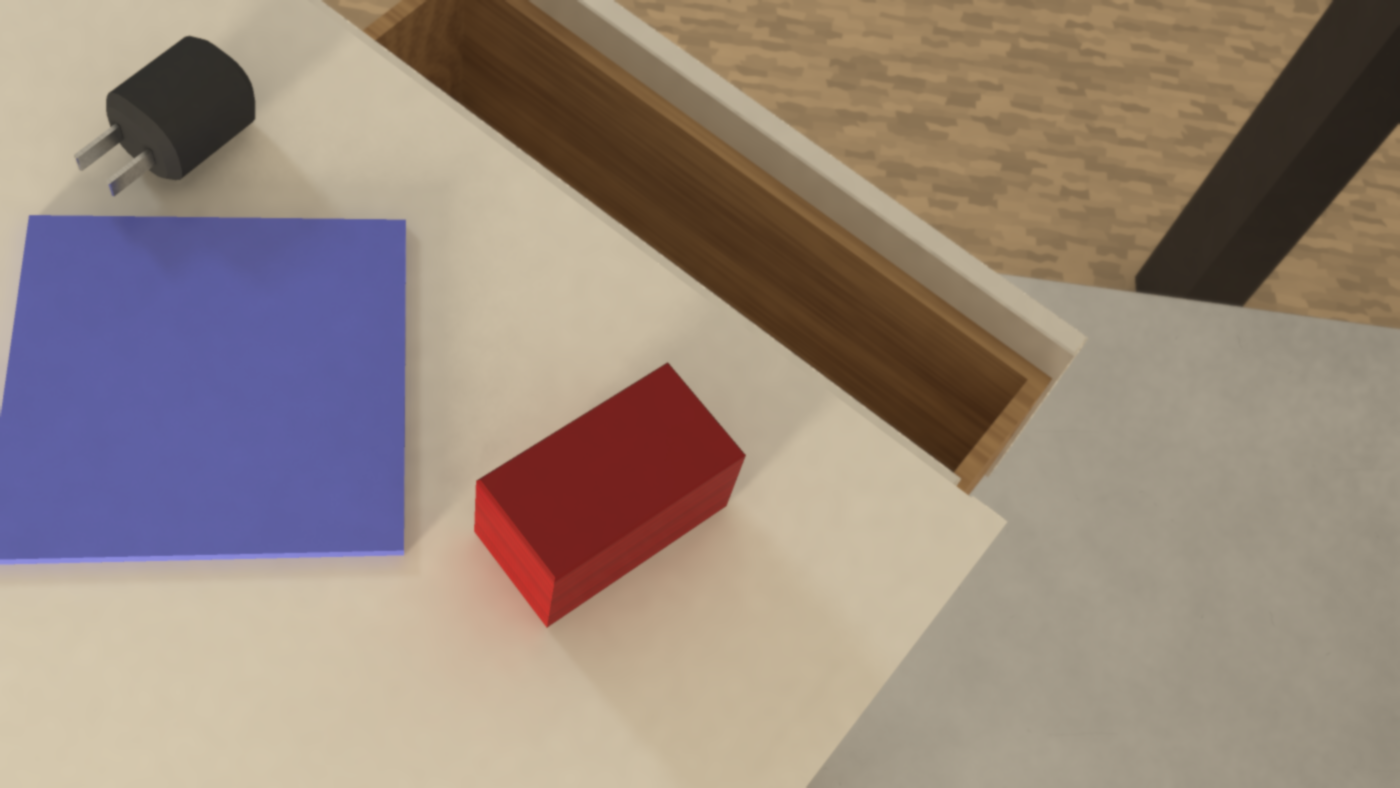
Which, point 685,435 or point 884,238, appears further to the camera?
point 884,238

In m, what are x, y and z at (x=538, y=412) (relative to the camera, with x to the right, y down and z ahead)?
(-0.045, 0.005, 0.435)

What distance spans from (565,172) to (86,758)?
18.92 inches

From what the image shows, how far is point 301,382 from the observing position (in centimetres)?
42.6

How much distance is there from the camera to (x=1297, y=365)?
1.176 metres

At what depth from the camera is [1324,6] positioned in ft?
7.908

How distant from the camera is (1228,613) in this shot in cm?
106.8

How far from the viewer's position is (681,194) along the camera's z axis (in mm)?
748

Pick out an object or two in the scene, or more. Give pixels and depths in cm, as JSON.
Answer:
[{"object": "box", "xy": [606, 492], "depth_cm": 39.0}]

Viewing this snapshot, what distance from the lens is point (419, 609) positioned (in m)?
0.403

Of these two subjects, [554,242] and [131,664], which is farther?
[554,242]

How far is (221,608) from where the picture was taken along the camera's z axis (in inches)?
15.60

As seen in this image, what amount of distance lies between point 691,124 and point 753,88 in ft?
4.893

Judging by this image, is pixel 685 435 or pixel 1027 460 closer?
pixel 685 435

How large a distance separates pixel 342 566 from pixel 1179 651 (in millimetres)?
777

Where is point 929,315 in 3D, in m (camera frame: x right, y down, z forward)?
(0.101, -0.035, 0.687)

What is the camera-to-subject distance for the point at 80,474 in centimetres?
40.4
